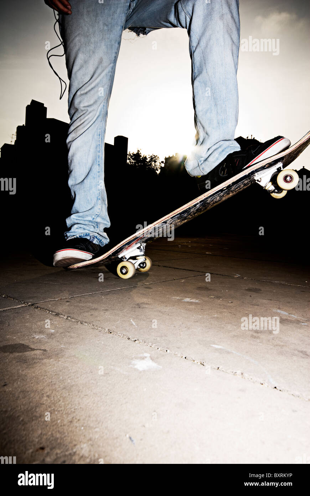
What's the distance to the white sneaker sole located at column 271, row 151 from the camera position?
Somewhere near 865 millimetres.

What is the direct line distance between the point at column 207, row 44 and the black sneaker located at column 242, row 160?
It comes to 314 millimetres.

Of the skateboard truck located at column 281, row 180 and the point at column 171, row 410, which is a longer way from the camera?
Probably the skateboard truck located at column 281, row 180.

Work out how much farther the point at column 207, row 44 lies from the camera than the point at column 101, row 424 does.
The gap is 484 millimetres.

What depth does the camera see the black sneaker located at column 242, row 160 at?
I'd estimate 873 millimetres.

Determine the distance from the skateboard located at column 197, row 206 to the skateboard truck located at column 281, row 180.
Approximately 229 millimetres.

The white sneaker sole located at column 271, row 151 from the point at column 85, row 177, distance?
Roughly 511 millimetres in a straight line.

